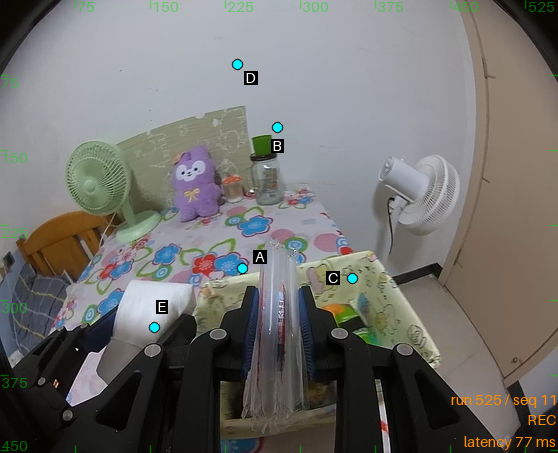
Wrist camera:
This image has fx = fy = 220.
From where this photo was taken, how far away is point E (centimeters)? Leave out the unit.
10.3
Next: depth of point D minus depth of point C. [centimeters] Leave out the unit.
22.9
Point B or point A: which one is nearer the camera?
point A
